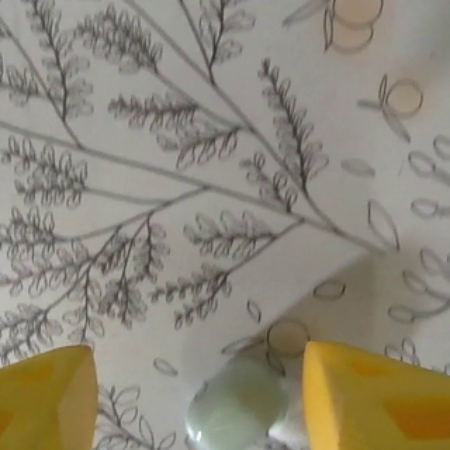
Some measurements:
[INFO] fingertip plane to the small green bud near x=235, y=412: 1.0 cm
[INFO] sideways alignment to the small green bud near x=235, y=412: 0.7 cm right
